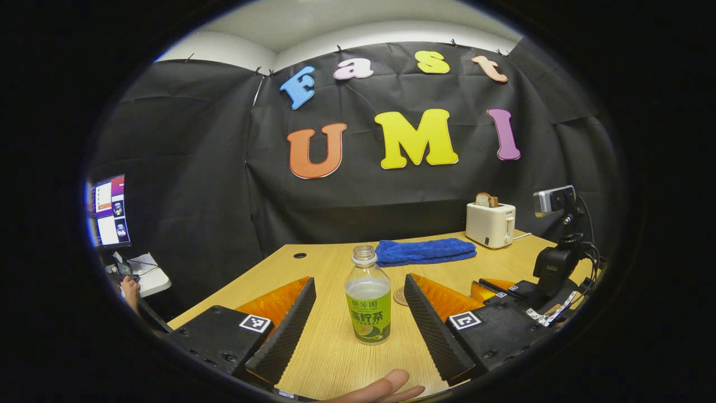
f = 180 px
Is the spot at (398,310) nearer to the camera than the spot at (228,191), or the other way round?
spot at (398,310)

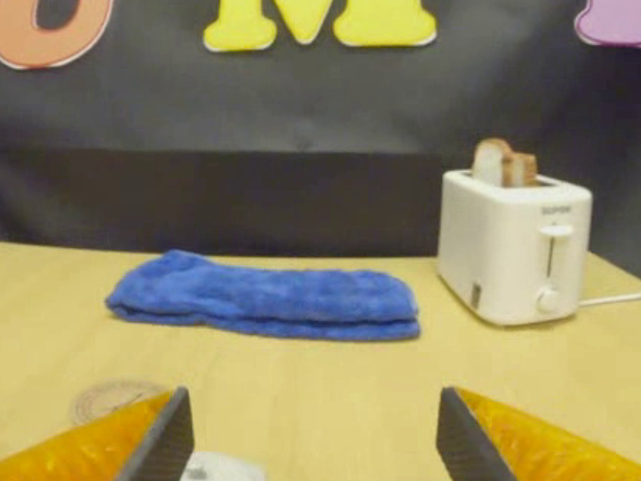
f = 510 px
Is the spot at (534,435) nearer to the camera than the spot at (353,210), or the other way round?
spot at (534,435)

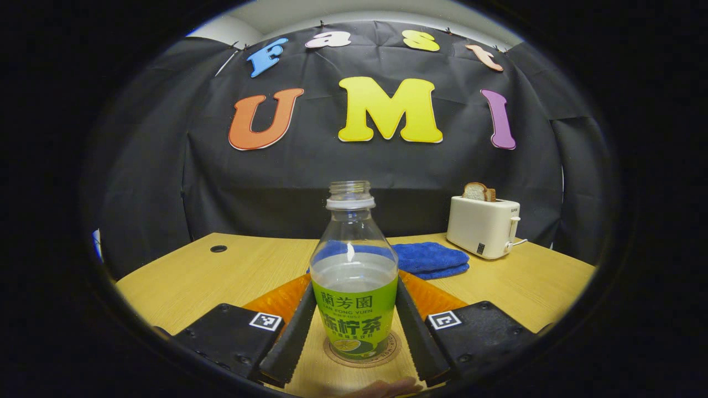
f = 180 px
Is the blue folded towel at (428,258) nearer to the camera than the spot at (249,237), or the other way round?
blue folded towel at (428,258)

